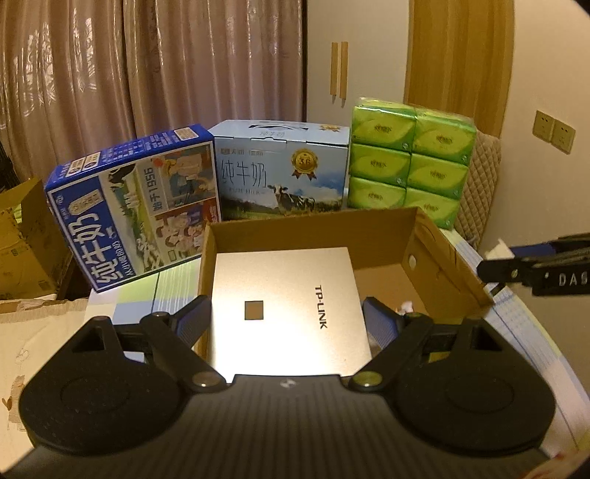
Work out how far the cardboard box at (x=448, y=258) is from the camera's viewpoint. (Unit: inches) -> 13.4
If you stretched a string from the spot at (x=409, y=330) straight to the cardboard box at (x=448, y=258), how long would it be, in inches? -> 12.4
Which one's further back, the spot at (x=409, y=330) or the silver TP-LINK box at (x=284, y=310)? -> silver TP-LINK box at (x=284, y=310)
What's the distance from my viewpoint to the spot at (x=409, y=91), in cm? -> 58.9
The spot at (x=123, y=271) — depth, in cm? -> 42.4
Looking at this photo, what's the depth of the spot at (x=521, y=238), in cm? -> 73.5
